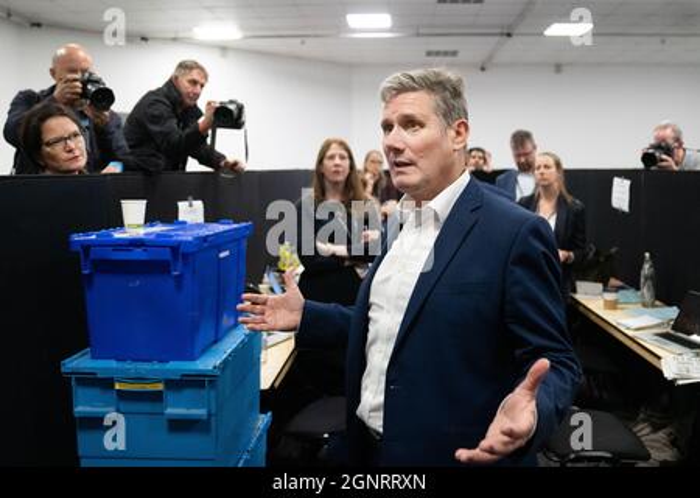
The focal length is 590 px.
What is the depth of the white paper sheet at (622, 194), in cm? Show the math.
Opposite edges: (622, 177), (620, 211)
True size: about 24.4 cm
Apparent size = sqrt((622 - 620)^2 + (211 - 177)^2) = 34 px
Depth = focal length * true size / apparent size = 590 * 24.4 / 34 = 423.4 cm
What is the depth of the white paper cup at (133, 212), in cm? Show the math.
Opposite edges: (133, 199), (133, 229)
True size: about 9.6 cm
Apparent size = 229 - 199 = 30 px
Depth = focal length * true size / apparent size = 590 * 9.6 / 30 = 188.8 cm
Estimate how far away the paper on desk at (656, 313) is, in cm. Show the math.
Opposite edges: (626, 312), (678, 312)
True size: about 28.5 cm
Apparent size = 678 - 626 = 52 px
Depth = focal length * true size / apparent size = 590 * 28.5 / 52 = 323.4 cm
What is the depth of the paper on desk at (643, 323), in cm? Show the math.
Opposite edges: (617, 325), (662, 319)
True size: about 23.3 cm
Apparent size = sqrt((662 - 617)^2 + (325 - 319)^2) = 45 px
Depth = focal length * true size / apparent size = 590 * 23.3 / 45 = 305.5 cm
